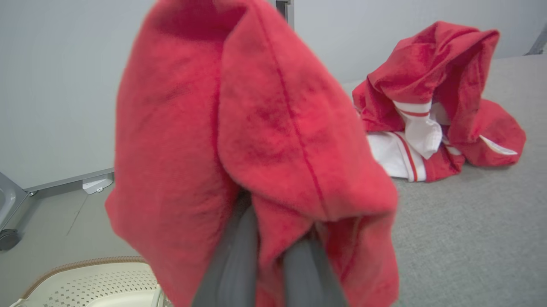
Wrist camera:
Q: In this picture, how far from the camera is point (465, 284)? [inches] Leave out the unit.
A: 5.9
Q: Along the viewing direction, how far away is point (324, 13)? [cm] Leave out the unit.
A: 55.7
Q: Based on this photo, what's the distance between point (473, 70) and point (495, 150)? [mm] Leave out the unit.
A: 101
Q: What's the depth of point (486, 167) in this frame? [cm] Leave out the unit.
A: 21.3
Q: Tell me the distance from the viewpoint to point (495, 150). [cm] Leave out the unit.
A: 19.7
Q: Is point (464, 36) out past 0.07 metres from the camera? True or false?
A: true
